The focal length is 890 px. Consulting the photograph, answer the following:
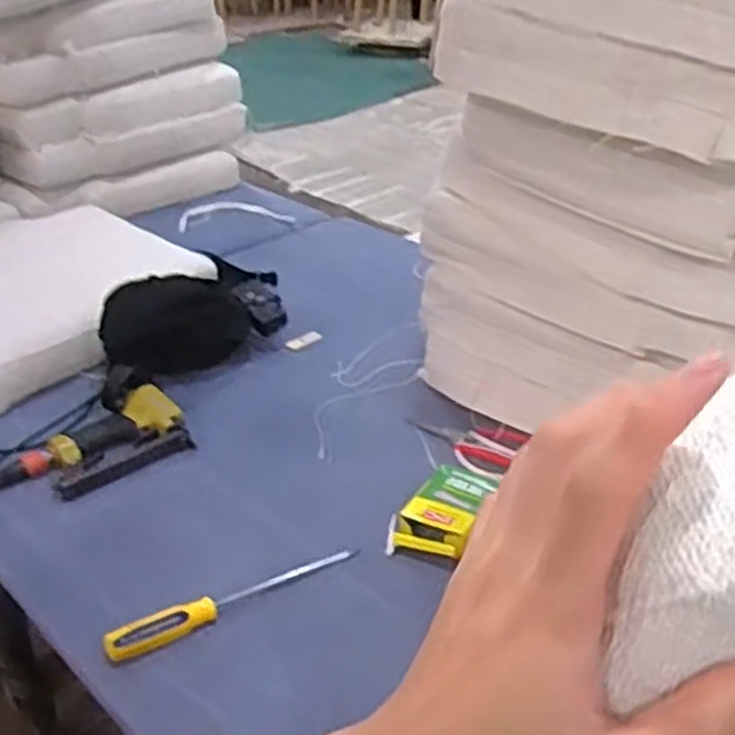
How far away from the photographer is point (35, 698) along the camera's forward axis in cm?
153.1

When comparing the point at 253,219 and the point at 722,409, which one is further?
the point at 253,219

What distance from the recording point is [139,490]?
1.075 meters

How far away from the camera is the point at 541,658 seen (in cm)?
26.8

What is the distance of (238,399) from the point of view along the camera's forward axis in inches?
47.96

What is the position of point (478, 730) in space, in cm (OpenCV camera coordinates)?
(3.5, 11.3, 26.8)

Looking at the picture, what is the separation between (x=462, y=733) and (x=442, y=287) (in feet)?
3.157

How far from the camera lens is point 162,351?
4.311 feet

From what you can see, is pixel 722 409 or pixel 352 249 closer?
pixel 722 409

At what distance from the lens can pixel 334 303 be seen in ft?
4.977

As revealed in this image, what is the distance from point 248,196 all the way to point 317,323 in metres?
0.617

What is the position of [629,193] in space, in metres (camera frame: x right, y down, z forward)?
(0.253, -0.164, 0.945)

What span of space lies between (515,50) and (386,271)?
0.708m

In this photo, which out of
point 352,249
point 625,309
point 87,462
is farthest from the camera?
point 352,249

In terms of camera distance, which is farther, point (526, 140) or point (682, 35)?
point (526, 140)

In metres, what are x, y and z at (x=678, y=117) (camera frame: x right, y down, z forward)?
(0.277, -0.219, 0.887)

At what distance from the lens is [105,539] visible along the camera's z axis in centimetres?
101.1

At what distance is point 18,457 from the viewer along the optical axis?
1087 millimetres

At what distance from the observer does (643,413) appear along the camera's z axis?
0.262m

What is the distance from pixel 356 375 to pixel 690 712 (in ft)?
3.386

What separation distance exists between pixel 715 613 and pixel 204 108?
6.141ft

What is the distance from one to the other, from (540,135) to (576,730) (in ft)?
2.661

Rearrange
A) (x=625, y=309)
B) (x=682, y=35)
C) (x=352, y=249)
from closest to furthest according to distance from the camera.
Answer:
(x=682, y=35) → (x=625, y=309) → (x=352, y=249)
